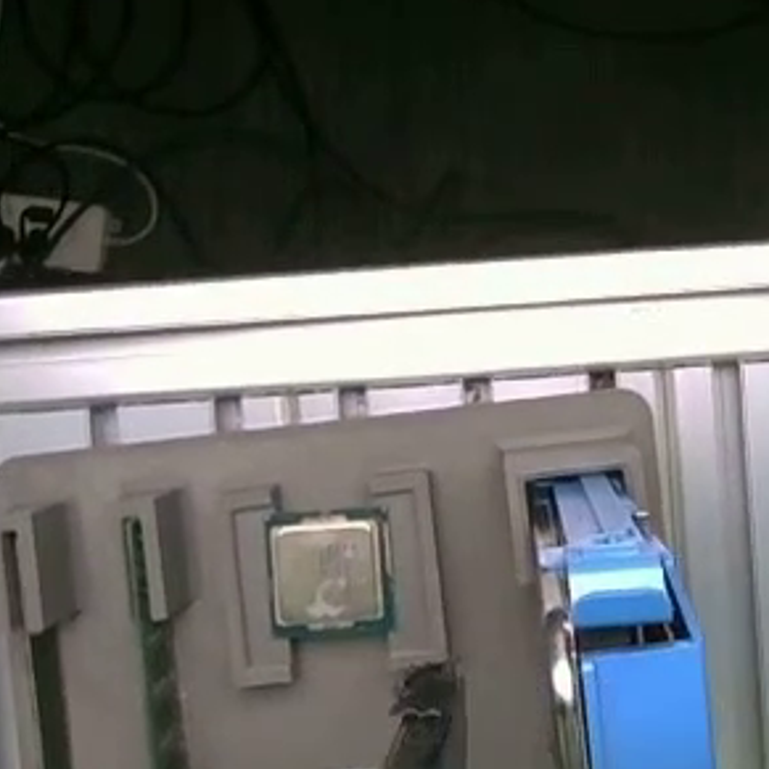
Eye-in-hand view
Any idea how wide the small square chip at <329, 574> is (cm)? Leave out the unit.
3.5
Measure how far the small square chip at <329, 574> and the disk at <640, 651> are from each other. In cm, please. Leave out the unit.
15.8
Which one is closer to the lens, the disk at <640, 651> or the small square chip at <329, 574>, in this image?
disk
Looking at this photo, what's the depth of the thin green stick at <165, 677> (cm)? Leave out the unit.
30.9
